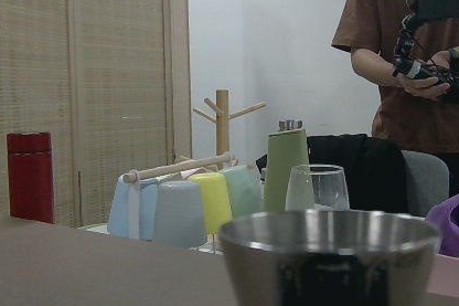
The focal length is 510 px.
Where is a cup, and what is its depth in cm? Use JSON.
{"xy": [317, 186], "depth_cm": 57.9}
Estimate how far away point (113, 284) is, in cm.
48.8
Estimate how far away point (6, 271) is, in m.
0.53
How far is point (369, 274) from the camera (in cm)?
20.5
